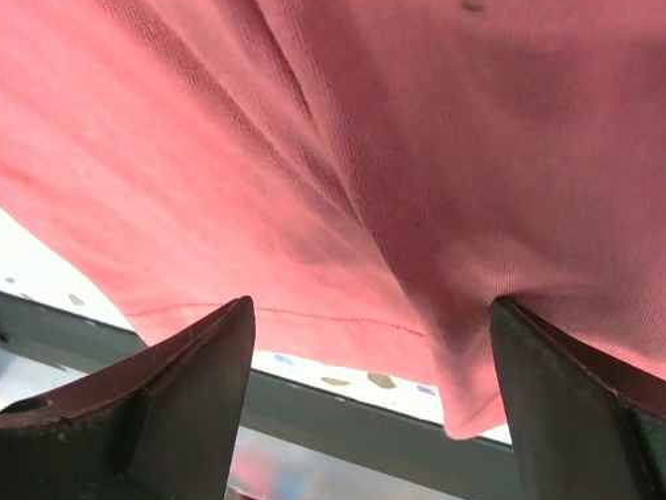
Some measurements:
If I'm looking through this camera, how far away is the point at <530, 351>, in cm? 11.0 centimetres
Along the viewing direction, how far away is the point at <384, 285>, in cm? 14.9 centimetres
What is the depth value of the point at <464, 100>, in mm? 95 millimetres
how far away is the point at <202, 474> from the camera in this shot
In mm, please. 107 millimetres
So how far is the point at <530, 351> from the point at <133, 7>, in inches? 4.3 inches
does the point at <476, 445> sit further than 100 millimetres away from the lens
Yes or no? yes
